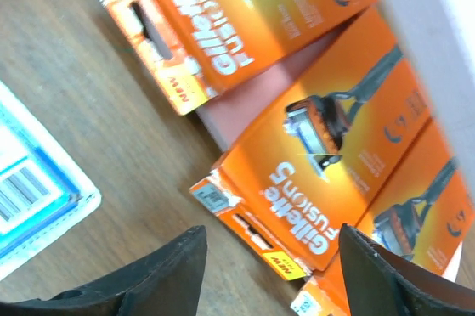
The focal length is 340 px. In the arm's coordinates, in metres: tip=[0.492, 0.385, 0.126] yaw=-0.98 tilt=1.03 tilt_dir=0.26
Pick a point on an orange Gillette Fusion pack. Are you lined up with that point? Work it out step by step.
Orange Gillette Fusion pack: at (286, 186)
Where the gripper would land if lowered vertically: (205, 226)
Gap right in the image ≈ 0.036 m
Gap up in the image ≈ 0.027 m
Image right, in the arm's axes = (cos(yaw), sin(yaw)) = (cos(-0.98), sin(-0.98)) = (0.557, -0.830)
Image up, in the arm's axes = (-sin(yaw), cos(yaw)) = (0.830, 0.557)
Move = gap right · image right + gap up · image up = 0.036 · (0.557, -0.830) + 0.027 · (0.830, 0.557) = (0.042, -0.015) m
Goal = tip + move = (0.492, 0.385) + (0.042, -0.015) = (0.534, 0.370) m
Length of the move = √(0.042² + (-0.015)²) = 0.045 m
Lined up (within 0.02 m)? 0.045 ≥ 0.02, so no
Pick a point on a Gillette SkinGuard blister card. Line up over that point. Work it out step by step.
Gillette SkinGuard blister card: at (44, 193)
Where the gripper would land if lowered vertically: (205, 226)
Gap right in the image ≈ -0.095 m
Gap up in the image ≈ 0.019 m
Image right, in the arm's axes = (cos(yaw), sin(yaw)) = (cos(-0.98), sin(-0.98)) = (0.557, -0.830)
Image up, in the arm's axes = (-sin(yaw), cos(yaw)) = (0.830, 0.557)
Move = gap right · image right + gap up · image up = -0.095 · (0.557, -0.830) + 0.019 · (0.830, 0.557) = (-0.037, 0.089) m
Goal = tip + move = (0.492, 0.385) + (-0.037, 0.089) = (0.455, 0.474) m
Length of the move = √((-0.037)² + 0.089²) = 0.096 m
Already lined up (within 0.02 m)? 0.096 ≥ 0.02, so no
